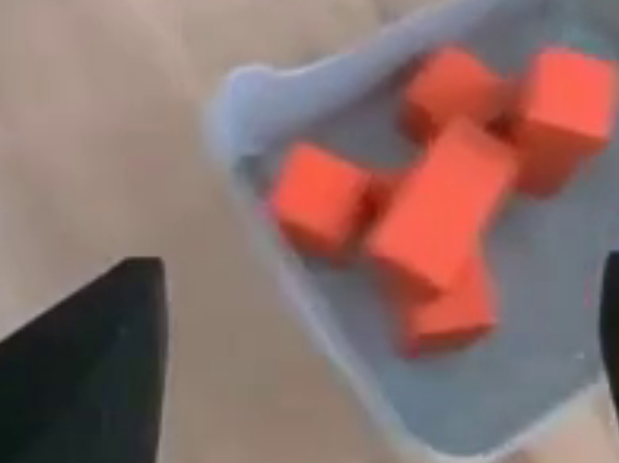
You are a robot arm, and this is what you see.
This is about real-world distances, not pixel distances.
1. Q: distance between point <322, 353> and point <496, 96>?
11.5 centimeters
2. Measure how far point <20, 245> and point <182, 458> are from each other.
9.7 centimeters
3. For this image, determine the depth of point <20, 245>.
37.8 centimeters
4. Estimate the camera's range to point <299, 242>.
37.5 centimeters
